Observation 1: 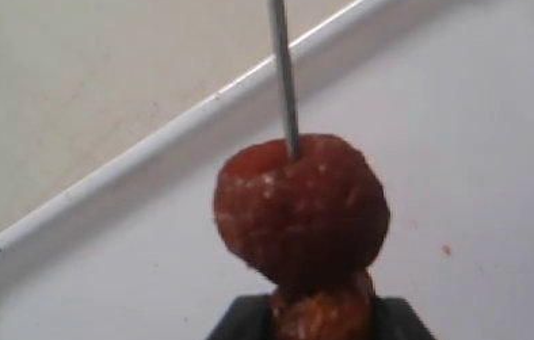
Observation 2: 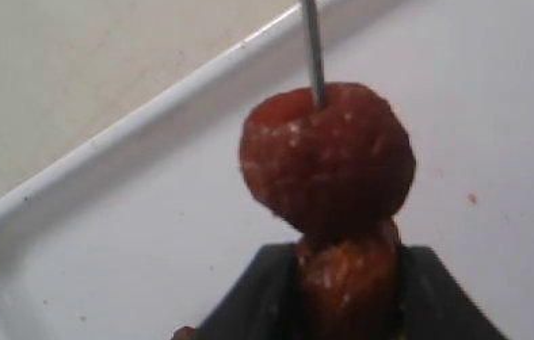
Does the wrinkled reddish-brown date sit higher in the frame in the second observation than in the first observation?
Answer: yes
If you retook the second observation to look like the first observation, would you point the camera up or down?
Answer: up
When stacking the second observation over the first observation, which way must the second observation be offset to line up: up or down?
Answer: down
